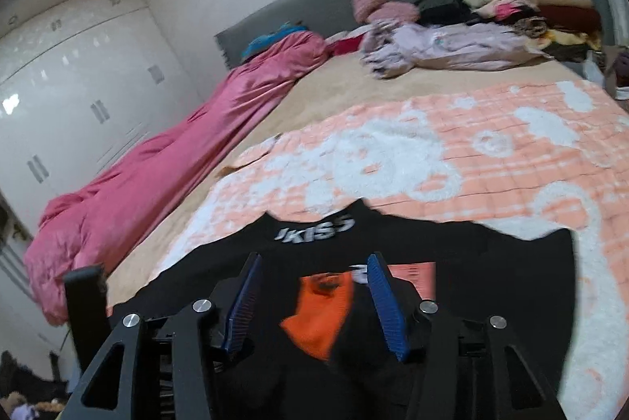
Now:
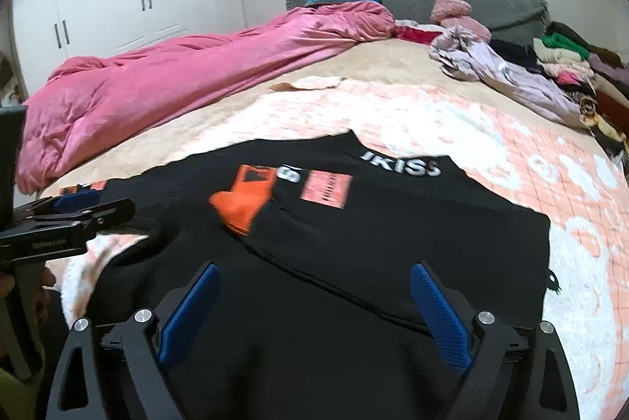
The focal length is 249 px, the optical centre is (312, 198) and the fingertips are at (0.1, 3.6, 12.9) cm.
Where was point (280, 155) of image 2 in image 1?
[217, 257]
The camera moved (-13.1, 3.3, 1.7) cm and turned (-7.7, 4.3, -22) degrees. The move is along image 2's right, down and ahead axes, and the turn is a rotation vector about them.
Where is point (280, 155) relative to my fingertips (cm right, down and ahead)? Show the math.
Match in image 1: (217, 257)
Lens distortion: too large to triangulate
Depth by eye ≈ 29.6 cm
Right of the camera = (x - centre x) * depth / focal length = (280 - 312) * 29.6 / 249 = -3.8 cm
Down from the camera = (y - centre y) * depth / focal length = (155 - 198) * 29.6 / 249 = -5.1 cm
From the fingertips = (right, down, depth) - fingertips = (-3.8, -5.1, 29.6) - (0.1, 3.6, 12.9) = (-3.9, -8.7, 16.7) cm
Would the fingertips close on that exact spot? no
